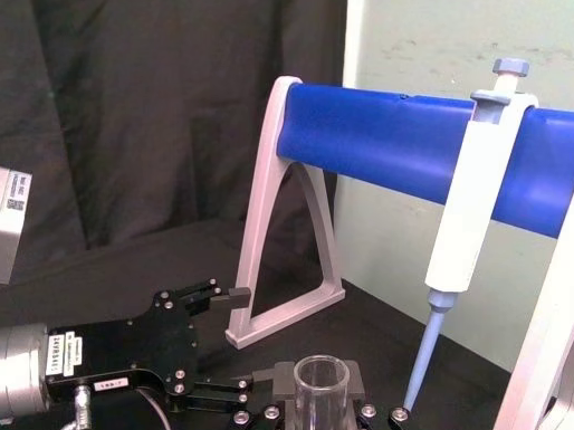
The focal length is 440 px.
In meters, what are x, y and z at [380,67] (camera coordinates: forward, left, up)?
(0.833, -0.174, 0.275)

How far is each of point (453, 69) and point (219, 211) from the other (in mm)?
469

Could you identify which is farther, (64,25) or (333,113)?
(64,25)

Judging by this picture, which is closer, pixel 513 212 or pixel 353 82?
pixel 513 212

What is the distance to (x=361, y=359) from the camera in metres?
0.474

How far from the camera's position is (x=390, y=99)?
34.0 cm

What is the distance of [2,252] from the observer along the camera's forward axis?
19.3 centimetres

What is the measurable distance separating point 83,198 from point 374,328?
0.479 metres

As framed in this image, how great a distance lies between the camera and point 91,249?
2.342ft

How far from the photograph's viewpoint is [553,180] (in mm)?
248

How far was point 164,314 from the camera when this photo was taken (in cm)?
32.8

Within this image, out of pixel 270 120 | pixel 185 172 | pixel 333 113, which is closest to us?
pixel 333 113

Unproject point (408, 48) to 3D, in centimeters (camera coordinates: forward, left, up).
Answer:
(77.2, -21.0, 28.8)

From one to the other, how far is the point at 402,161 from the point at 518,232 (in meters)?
0.485

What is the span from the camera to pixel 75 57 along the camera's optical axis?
603 mm

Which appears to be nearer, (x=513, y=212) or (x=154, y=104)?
(x=513, y=212)

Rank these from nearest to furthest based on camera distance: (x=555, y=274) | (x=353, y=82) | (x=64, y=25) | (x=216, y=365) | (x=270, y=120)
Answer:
(x=555, y=274), (x=270, y=120), (x=216, y=365), (x=64, y=25), (x=353, y=82)

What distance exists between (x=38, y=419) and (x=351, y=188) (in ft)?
2.510

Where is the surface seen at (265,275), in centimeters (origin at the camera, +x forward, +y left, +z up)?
(63.7, 3.1, -8.8)

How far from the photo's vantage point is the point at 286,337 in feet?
1.665

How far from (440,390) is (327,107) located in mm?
294

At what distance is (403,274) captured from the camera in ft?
3.128

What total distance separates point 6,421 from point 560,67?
71.3 cm
